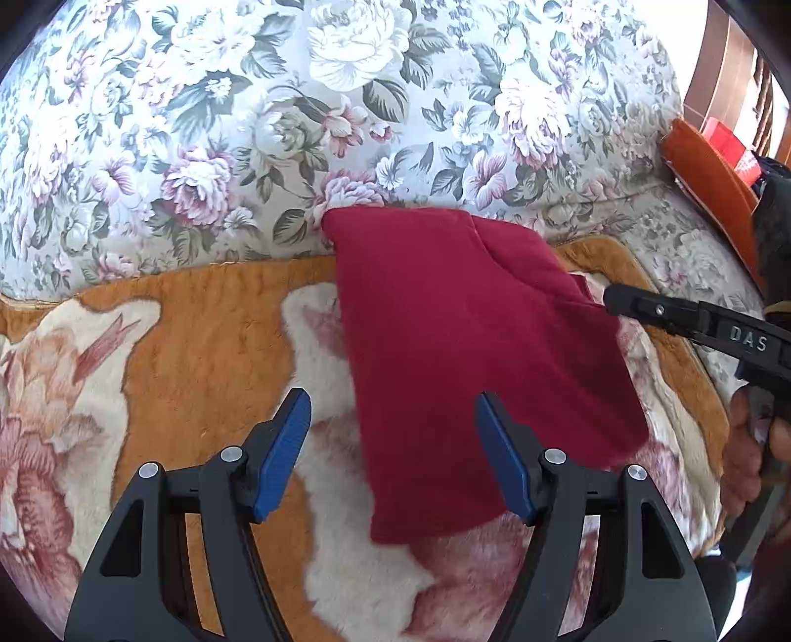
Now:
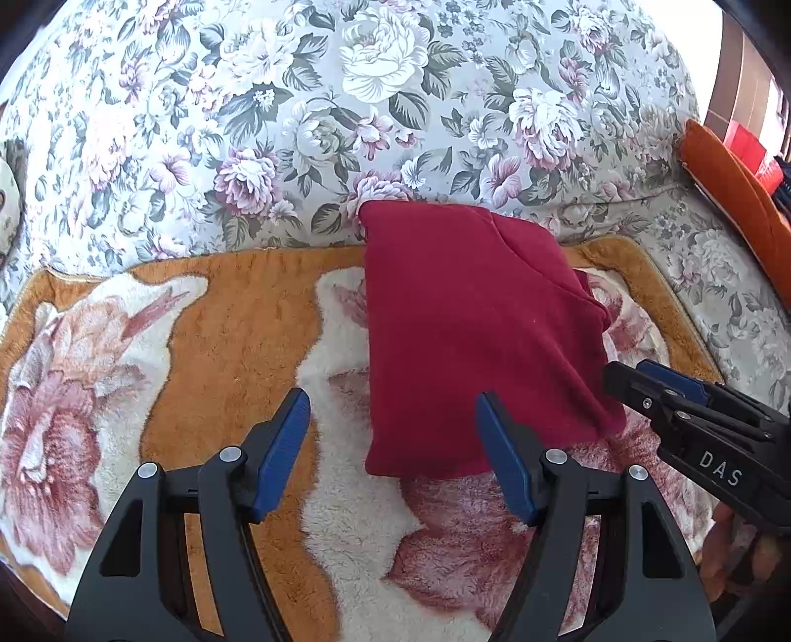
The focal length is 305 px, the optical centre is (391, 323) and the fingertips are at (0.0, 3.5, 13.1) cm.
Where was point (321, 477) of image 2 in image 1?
[320, 543]
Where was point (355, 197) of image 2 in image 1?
[322, 201]
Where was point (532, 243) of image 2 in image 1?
[518, 246]
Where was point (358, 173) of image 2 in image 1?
[326, 173]
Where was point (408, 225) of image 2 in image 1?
[383, 232]
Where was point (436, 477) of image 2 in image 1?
[444, 528]
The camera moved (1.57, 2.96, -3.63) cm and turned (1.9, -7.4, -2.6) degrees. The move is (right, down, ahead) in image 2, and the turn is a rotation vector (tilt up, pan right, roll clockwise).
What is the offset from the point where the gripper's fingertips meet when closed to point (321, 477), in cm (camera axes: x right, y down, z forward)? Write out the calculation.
In image 1: (320, 543)
Lens distortion: too large to triangulate
Depth by eye ≈ 17.0 cm
Right of the camera ≈ -4.4 cm
Down from the camera ≈ 9.7 cm
Offset = (right, down, depth) − fingertips = (-4.4, 9.7, 17.0) − (0.0, 3.5, 13.1) = (-4.4, 6.2, 3.9) cm
Between the fingers? no
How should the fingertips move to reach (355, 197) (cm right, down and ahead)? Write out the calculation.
In image 1: (322, 201)
Lens distortion: small
Corrected for the turn = (322, 201) rotated by (-1.9, 7.4, 2.6) degrees = (368, 213)
Parallax in y = 213 − 197 = 16 px
Pixels from centre = 213 − 323 = -110 px
Depth = (focal length × move down − pixels from centre × move ahead) ÷ parallax = (305 × 2.96 − (-110) × (-3.63)) ÷ 16 = (902.8 − 399.3) ÷ 16 = 503.5 ÷ 16 = 31.5 cm
Right of the camera ≈ -4.0 cm
Down from the camera ≈ -14.0 cm
Offset = (right, down, depth) − fingertips = (-4.0, -14.0, 31.5) − (0.0, 3.5, 13.1) = (-4.0, -17.5, 18.4) cm
Between the fingers? no
